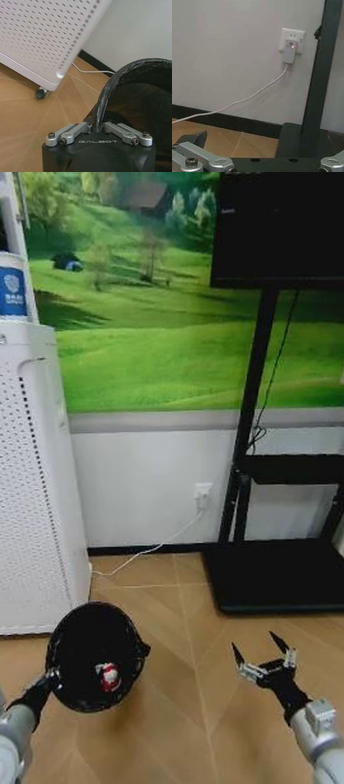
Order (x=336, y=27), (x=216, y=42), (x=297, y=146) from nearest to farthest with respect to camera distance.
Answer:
(x=336, y=27) → (x=297, y=146) → (x=216, y=42)

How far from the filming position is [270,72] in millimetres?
980

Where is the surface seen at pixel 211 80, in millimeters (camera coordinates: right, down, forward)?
(-185, -23, 1026)

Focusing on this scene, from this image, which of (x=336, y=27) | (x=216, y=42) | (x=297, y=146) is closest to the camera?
(x=336, y=27)

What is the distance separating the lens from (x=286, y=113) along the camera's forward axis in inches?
39.62

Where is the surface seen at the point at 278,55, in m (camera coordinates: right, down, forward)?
(0.077, -0.115, 0.959)

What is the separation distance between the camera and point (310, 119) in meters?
0.686

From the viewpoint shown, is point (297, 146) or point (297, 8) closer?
point (297, 146)

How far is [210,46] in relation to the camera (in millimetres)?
993

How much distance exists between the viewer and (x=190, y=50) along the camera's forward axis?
1.011 m

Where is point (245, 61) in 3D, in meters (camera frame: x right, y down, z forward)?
(-0.049, -0.095, 0.985)

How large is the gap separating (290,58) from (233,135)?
14.84 inches

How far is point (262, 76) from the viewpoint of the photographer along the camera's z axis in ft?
3.241

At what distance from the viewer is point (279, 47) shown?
94.4cm

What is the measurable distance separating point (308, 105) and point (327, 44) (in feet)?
0.550

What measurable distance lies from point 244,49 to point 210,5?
209 millimetres

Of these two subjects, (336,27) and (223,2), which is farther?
(223,2)

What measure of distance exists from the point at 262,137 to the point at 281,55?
33.6cm

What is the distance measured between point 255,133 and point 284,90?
0.212 meters

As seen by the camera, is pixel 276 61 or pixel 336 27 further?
pixel 276 61

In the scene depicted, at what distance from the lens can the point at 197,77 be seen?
1.034 meters

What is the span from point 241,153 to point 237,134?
14.0 cm

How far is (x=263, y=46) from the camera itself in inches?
37.78
